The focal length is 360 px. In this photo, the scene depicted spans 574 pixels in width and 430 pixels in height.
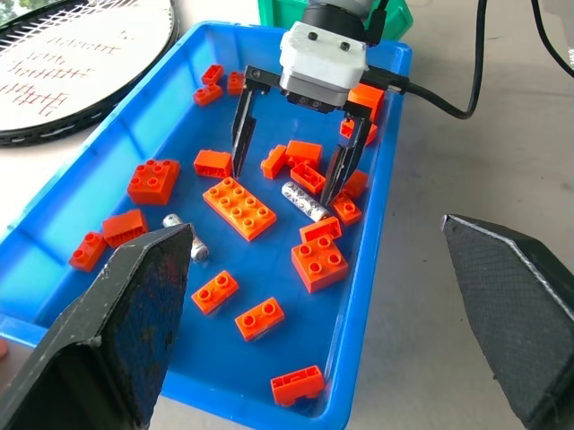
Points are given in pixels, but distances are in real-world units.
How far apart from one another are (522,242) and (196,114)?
352mm

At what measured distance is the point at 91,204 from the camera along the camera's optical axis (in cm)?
27.4

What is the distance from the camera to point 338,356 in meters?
0.174

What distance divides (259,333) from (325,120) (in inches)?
8.76

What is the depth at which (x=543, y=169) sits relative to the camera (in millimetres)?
316

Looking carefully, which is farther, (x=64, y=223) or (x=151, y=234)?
(x=64, y=223)

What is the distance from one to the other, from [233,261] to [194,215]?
0.188 ft

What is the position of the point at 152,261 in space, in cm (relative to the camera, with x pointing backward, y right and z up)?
(-7.3, -2.8, -0.9)

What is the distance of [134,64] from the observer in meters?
0.433

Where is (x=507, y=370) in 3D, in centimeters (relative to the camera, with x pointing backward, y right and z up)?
(-7.2, 4.5, -3.1)

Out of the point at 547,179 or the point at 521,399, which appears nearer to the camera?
the point at 521,399

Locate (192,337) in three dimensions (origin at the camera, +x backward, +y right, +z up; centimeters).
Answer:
(-23.2, -6.3, -7.9)

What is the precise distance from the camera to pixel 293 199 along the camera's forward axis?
0.940ft

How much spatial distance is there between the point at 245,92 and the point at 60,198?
0.153m

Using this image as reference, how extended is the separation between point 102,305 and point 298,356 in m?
0.182

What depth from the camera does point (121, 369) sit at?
60mm

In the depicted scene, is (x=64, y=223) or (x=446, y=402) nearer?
(x=446, y=402)

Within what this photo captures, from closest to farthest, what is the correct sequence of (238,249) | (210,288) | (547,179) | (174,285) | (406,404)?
(174,285), (406,404), (210,288), (238,249), (547,179)

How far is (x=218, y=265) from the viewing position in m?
0.264

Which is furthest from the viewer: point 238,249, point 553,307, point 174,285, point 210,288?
point 238,249

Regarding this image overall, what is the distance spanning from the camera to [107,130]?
0.278 meters

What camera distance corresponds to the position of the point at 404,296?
24.9 centimetres

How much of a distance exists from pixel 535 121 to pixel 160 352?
0.412 m
